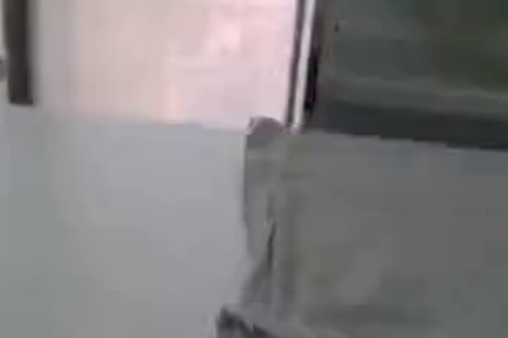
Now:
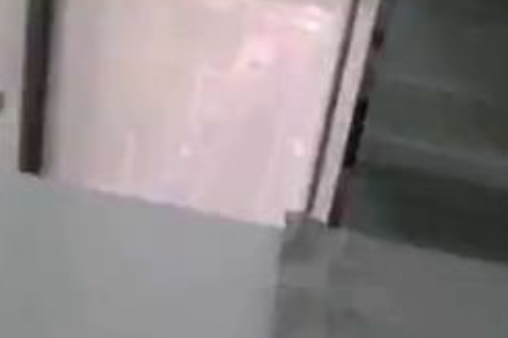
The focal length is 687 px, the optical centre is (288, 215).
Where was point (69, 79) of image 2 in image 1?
[49, 65]
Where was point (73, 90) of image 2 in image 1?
[54, 74]
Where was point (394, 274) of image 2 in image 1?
[336, 153]
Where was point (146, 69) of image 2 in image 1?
[120, 47]
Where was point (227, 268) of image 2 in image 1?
[205, 155]
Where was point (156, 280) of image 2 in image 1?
[152, 164]
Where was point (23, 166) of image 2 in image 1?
hidden
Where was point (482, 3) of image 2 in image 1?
out of view
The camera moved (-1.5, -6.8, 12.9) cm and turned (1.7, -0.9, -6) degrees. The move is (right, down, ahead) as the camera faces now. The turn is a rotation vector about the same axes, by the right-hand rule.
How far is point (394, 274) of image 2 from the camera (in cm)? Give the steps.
Same point in image 1: (336, 153)
Lens distortion: small
Without the rotation = (336, 153) rotated by (-1.7, 0.9, 6) degrees = (352, 179)
Disparity in y = 179 - 274 = -95 px
Pixels from centre = 179 - 215 = -36 px
Depth = (focal length * move down - pixels from centre * move ahead) / disparity = (687 * (-6.8) - (-36) * 12.9) / (-95) = (-4671.6 - (-464.4)) / (-95) = -4207.2 / (-95) = 44.3 cm
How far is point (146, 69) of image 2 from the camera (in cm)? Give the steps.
Same point in image 1: (120, 47)
Lens distortion: small
Without the rotation = (120, 47) rotated by (-1.7, 0.9, 6) degrees = (150, 53)
Disparity in y = 53 - 69 = -16 px
Pixels from centre = 53 - 215 = -162 px
Depth = (focal length * move down - pixels from centre * move ahead) / disparity = (687 * (-6.8) - (-162) * 12.9) / (-16) = (-4671.6 - (-2089.8)) / (-16) = -2581.8 / (-16) = 161.4 cm
